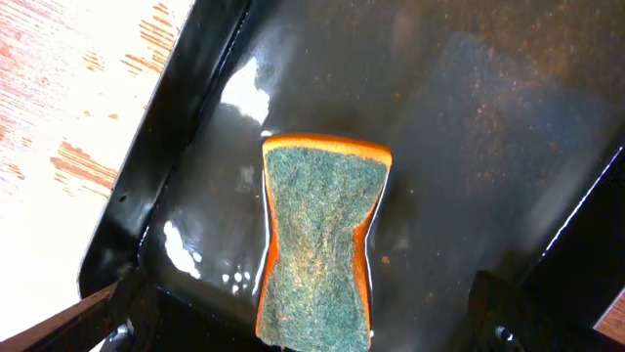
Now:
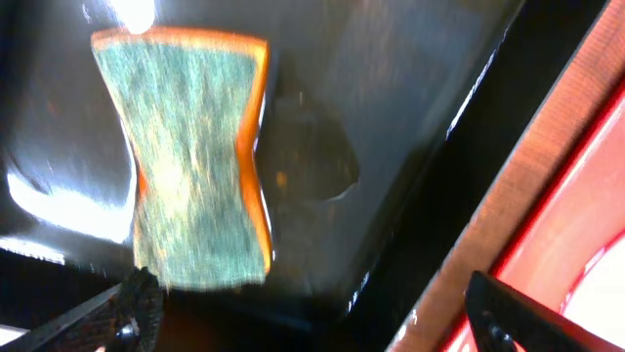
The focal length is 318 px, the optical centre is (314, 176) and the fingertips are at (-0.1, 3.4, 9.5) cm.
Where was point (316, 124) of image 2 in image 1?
[423, 217]
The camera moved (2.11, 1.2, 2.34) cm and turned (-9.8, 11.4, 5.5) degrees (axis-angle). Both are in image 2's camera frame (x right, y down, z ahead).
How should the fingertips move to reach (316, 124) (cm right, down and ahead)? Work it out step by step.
Match in image 1: (423, 217)
Lens distortion: small
Corrected for the turn = (423, 217) rotated by (9.8, -11.4, -5.5) degrees = (356, 155)
Shift in x = 356 - 316 = 40 px
Pixels from centre = 356 - 314 = 42 px
Depth = (focal length * move right - pixels from centre * move ahead) / shift = (318 * 2.11 - 42 * 2.34) / 40 = (670.98 - 98.28) / 40 = 572.7 / 40 = 14.3 cm
Right of the camera = (x - centre x) * depth / focal length = (316 - 314) * 14.3 / 318 = 0.1 cm
Down from the camera = (y - centre y) * depth / focal length = (124 - 176) * 14.3 / 318 = -2.3 cm
From the fingertips = (right, down, depth) - fingertips = (0.1, -2.3, 14.3) - (-0.1, 3.4, 9.5) = (0.2, -5.7, 4.8) cm
If I closed now, would that point be between the fingertips? no
